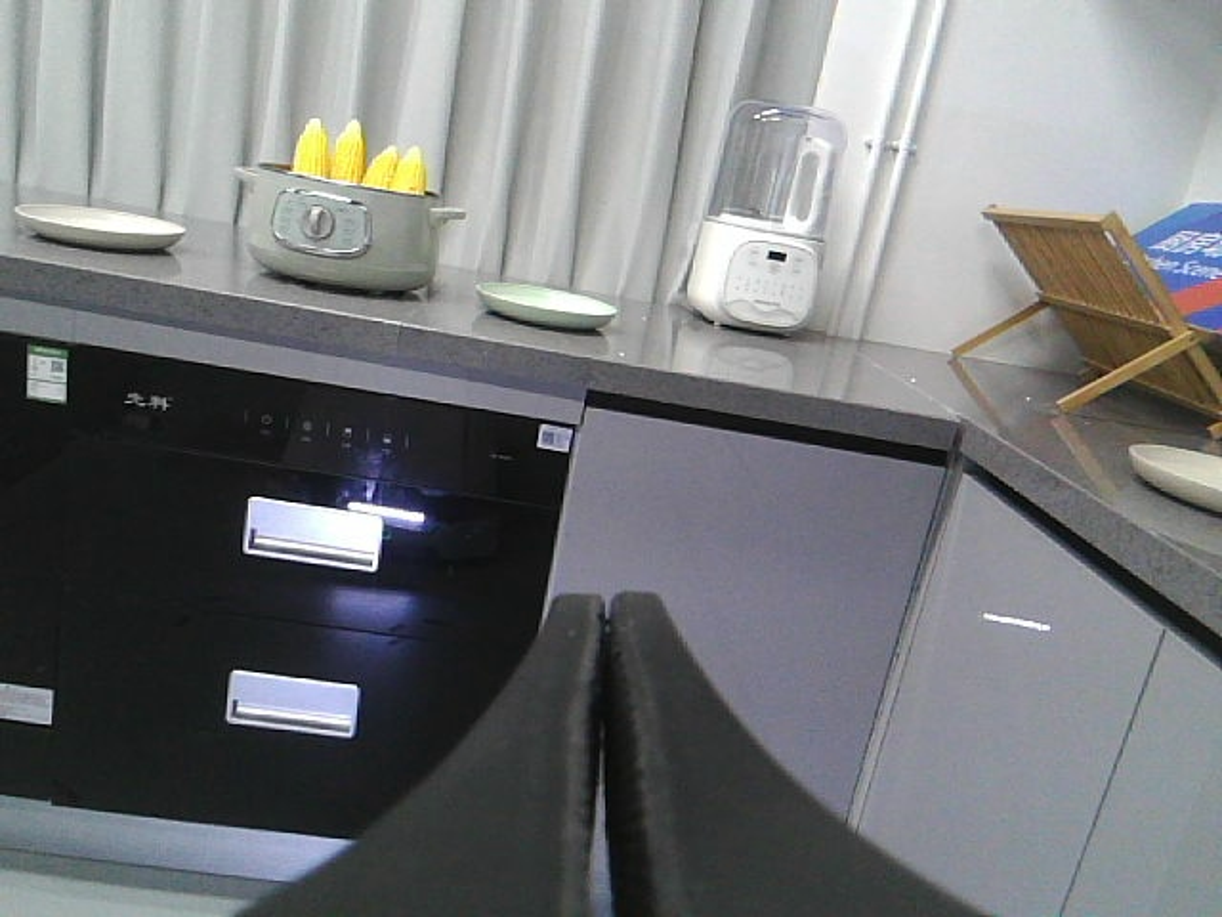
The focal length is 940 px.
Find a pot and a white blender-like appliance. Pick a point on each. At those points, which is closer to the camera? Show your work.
Pot: at (337, 234), depth ≈ 116.6 cm
White blender-like appliance: at (757, 258), depth ≈ 152.0 cm
Comparison: 116.6 < 152.0
Closer: pot
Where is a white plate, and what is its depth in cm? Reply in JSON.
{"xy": [96, 228], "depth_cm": 119.9}
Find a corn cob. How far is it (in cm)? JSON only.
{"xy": [312, 153], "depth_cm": 129.9}
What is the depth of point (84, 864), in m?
1.315
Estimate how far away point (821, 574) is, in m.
1.206
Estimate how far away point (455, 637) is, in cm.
120.9
